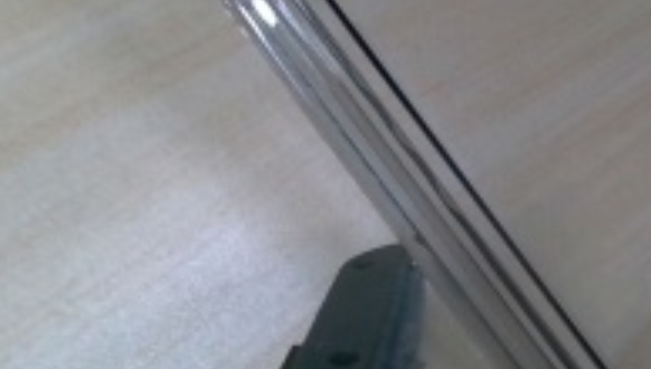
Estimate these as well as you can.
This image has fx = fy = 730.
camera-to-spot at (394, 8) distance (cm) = 14.4
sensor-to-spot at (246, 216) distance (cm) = 12.2
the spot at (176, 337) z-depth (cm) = 11.2
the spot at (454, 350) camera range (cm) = 10.9
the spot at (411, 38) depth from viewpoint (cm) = 14.1
